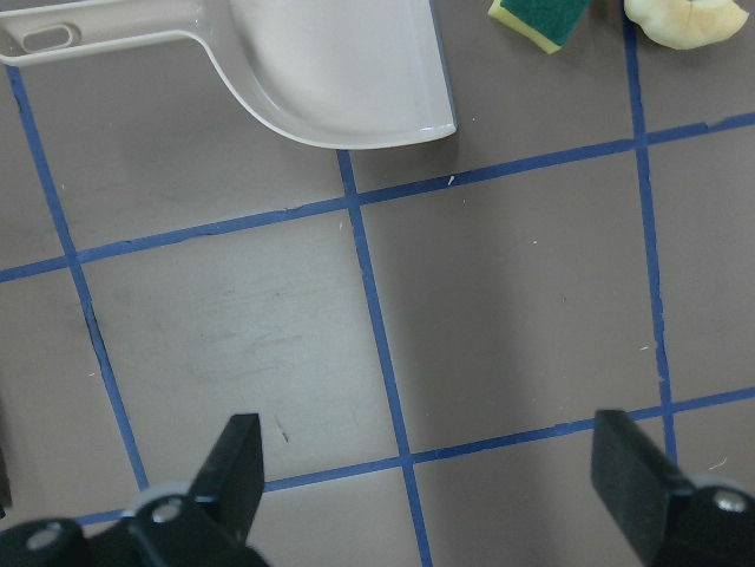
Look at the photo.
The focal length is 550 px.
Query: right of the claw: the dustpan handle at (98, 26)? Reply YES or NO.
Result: NO
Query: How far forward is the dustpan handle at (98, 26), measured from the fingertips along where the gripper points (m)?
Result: Approx. 0.22 m.
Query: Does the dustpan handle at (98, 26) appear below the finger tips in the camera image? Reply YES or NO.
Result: NO.
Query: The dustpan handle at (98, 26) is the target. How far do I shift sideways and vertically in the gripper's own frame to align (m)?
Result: 0.20 m left, 0.16 m up.
